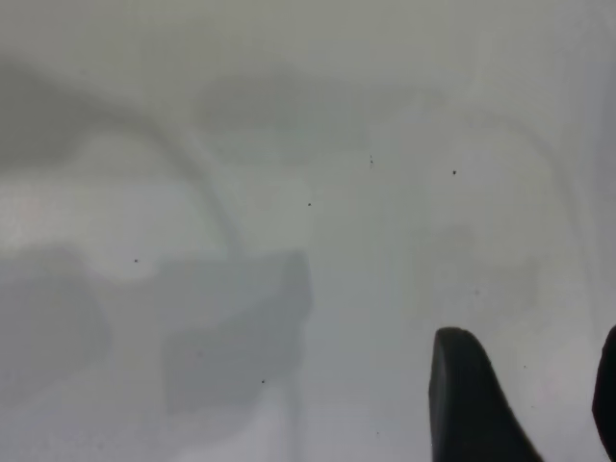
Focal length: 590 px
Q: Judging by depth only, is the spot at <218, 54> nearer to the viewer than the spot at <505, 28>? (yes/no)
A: yes
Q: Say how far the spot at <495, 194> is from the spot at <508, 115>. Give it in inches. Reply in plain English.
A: Best guess: 1.3 inches.
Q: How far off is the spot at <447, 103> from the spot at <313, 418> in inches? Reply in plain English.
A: roughly 5.0 inches
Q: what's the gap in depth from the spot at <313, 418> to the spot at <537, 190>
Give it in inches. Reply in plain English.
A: By about 2.3 inches.
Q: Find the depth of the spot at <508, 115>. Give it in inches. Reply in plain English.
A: It's 9.7 inches away.
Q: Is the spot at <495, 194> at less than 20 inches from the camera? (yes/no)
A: yes
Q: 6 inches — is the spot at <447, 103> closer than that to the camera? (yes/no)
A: no
